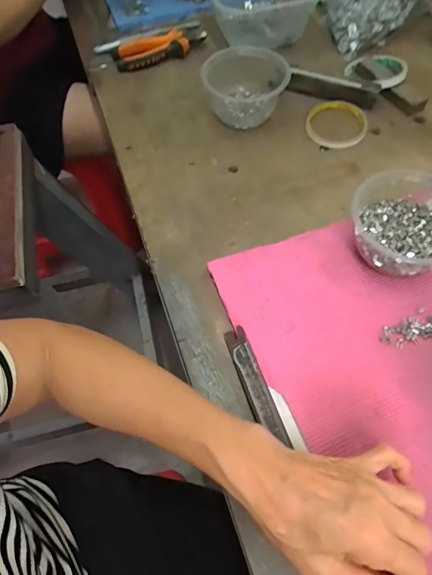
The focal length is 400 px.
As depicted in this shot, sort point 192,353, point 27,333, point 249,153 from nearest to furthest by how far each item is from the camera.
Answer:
1. point 27,333
2. point 192,353
3. point 249,153

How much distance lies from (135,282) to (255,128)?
0.595 meters

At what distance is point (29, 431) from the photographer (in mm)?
892

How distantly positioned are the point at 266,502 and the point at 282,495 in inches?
0.45

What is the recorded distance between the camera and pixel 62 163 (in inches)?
37.53

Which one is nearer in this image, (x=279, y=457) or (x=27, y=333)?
(x=279, y=457)

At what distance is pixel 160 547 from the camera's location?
0.505 m

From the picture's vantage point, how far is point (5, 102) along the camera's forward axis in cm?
70.2

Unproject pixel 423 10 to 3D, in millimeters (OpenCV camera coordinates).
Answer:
(346, -462, 670)

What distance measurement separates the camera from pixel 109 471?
53.1cm

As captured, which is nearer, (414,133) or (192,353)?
(192,353)

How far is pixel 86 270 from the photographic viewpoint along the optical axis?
1.052 m

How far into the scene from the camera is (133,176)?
513mm

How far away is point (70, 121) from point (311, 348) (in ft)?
2.327

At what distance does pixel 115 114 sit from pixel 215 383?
1.343 feet

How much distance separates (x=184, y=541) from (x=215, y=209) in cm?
42.3

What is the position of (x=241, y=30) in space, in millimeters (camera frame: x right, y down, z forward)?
(41, -420, 654)

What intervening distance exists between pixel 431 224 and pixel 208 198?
252 mm

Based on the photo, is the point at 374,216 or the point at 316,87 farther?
the point at 316,87

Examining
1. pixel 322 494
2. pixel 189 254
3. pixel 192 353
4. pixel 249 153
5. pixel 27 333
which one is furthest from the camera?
pixel 249 153

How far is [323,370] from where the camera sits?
0.381 m

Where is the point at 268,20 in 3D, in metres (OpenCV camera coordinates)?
(0.084, -0.429, 0.644)

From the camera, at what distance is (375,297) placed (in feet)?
1.354
